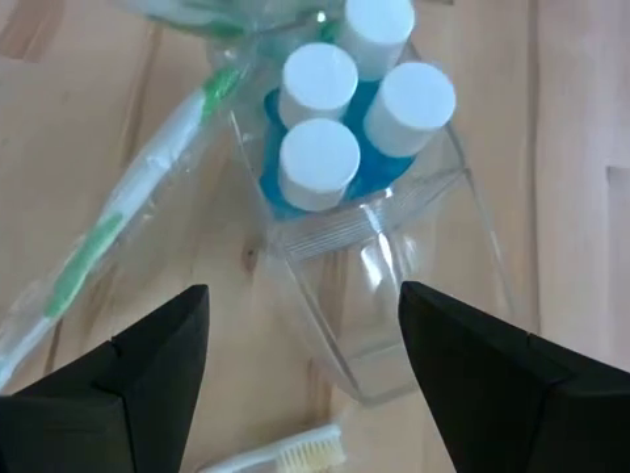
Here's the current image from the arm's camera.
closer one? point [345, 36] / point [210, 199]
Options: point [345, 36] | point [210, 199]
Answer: point [345, 36]
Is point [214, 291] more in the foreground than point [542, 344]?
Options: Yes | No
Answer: No
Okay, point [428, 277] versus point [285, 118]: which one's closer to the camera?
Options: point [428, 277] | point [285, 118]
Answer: point [285, 118]
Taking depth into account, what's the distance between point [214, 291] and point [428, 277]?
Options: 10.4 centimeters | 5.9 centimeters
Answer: 10.4 centimeters
